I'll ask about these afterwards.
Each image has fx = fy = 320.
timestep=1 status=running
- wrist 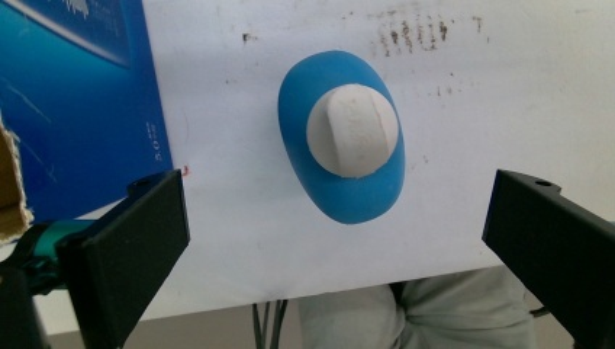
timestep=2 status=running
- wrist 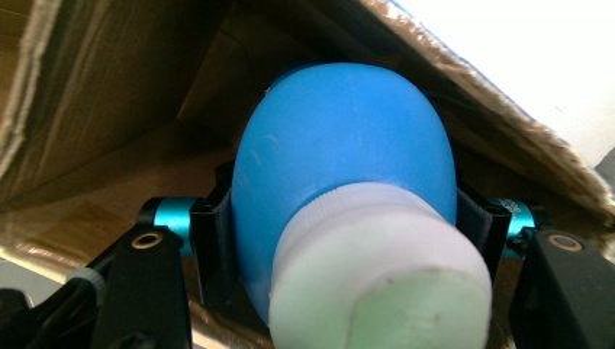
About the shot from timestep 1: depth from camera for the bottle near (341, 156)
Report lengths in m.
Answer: Around 0.107 m.
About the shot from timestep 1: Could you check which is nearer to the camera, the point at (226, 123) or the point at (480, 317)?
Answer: The closer one is the point at (226, 123).
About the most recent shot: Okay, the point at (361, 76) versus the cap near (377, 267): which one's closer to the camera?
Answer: Should be the cap near (377, 267).
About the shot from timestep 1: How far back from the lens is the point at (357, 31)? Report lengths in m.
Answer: The point at (357, 31) sits about 0.286 m away.
